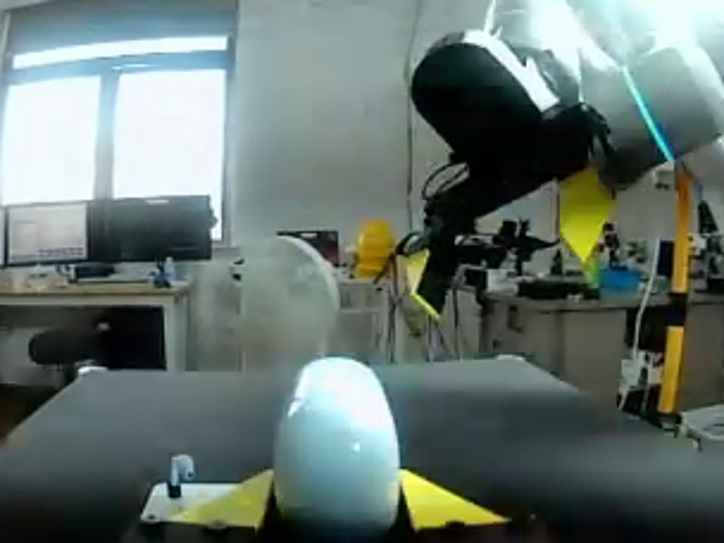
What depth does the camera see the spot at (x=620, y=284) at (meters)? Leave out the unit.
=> 1.94
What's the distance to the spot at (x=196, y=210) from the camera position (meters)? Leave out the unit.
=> 2.41
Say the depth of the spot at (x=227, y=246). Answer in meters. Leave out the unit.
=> 2.69
